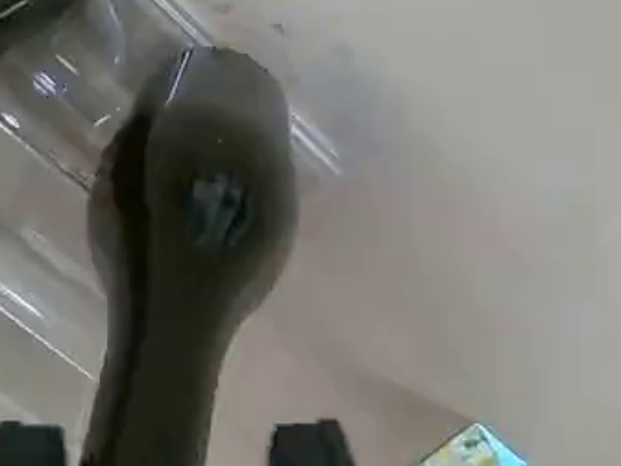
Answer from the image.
distance between the spot at (28, 267) and the spot at (296, 337) (centimeters): 18.7
spatial distance the spot at (335, 237) to the spot at (61, 300) (centimeters): 18.8
sensor-to-spot at (618, 300) distance (centimeters): 50.3
the spot at (335, 237) range from camera (centimeters): 46.6
the spot at (32, 276) depth (centimeters): 45.9
camera-to-spot at (296, 337) distance (centimeters): 49.5
lens-to-spot at (28, 267) distance (centimeters): 45.6
